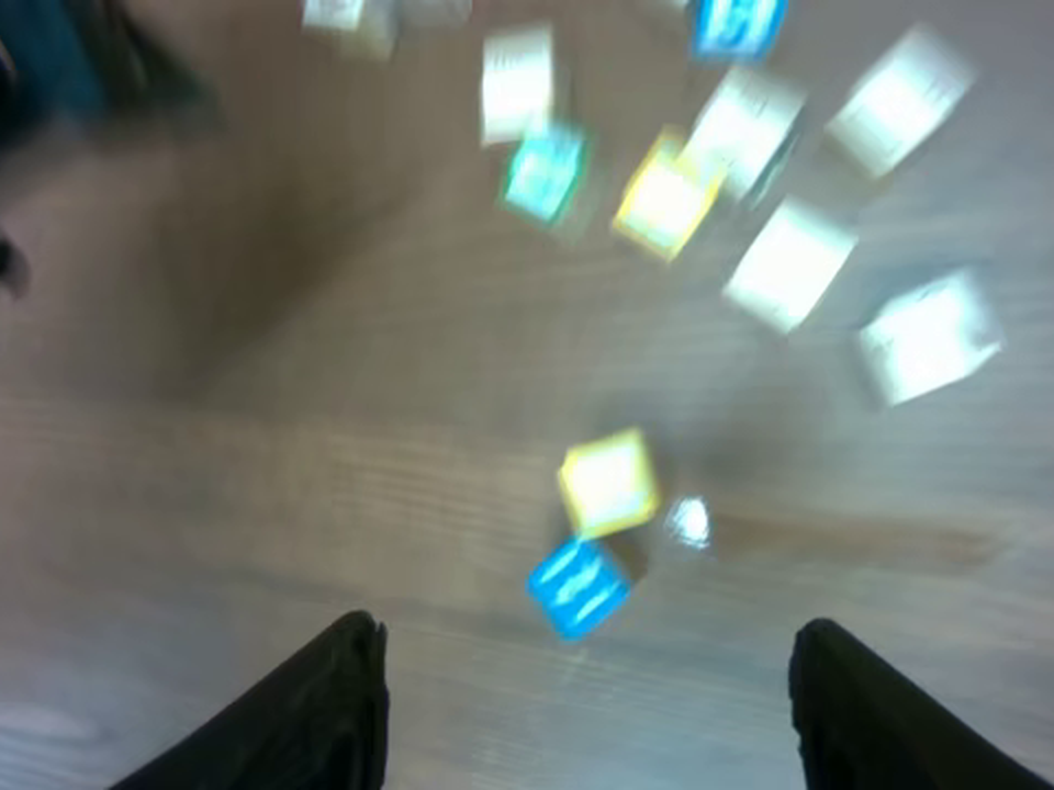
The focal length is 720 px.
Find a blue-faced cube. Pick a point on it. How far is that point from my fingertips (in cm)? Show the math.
Where the fingertips would meet: pixel (604, 653), depth ≈ 9.5 cm
Blue-faced cube: pixel (580, 589), depth ≈ 27.4 cm
Forward = object depth − fingertip depth = 27.4 − 9.5 = 17.9 cm
Right of the fingertips ≈ -0.9 cm
Down from the fingertips ≈ 4.1 cm
Straight-line distance = √(forward² + right² + down²) = √(17.9² + (-0.9)² + 4.1²) = 18.4 cm
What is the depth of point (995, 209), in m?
0.27
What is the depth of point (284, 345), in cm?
34.7
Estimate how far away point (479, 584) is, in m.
0.32
